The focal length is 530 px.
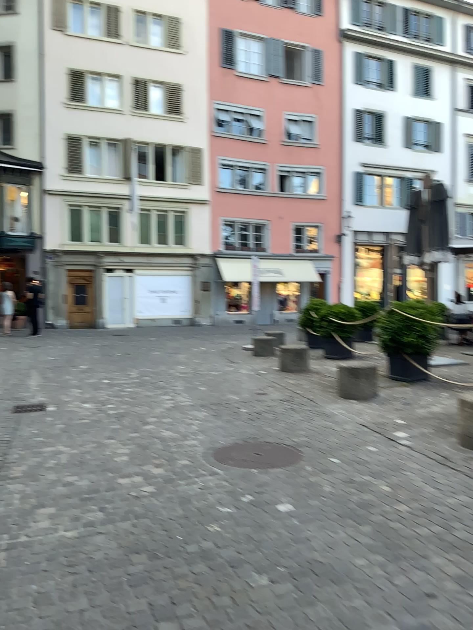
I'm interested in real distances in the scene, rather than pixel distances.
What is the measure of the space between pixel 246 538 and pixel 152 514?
2.19ft

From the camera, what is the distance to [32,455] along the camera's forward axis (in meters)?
4.53

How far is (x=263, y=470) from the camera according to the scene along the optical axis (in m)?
3.91

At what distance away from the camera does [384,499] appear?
3406 millimetres

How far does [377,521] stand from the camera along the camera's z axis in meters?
3.05

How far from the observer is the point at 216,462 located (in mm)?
4094

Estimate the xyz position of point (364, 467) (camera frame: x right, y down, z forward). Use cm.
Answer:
(100, 123, 407)

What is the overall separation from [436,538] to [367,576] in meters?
0.59

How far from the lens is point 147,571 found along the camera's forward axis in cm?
255

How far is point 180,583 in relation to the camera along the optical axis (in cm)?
243

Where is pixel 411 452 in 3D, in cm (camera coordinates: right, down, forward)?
(149, 123, 447)

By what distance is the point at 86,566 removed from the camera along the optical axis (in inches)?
103

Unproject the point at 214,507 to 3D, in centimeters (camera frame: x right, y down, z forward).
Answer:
(-13, 123, 326)

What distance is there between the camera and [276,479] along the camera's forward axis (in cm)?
378
